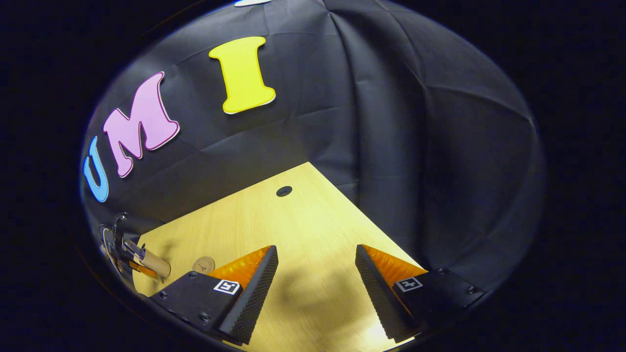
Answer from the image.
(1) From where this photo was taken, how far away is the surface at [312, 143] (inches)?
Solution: around 22.8 in
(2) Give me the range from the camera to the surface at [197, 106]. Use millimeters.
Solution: around 322 mm
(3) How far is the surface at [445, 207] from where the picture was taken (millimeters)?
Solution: around 356 mm
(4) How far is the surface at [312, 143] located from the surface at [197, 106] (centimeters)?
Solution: around 43.6 cm
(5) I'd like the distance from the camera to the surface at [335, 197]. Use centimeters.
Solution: around 40.7 cm
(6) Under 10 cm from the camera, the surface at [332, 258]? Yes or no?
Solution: no
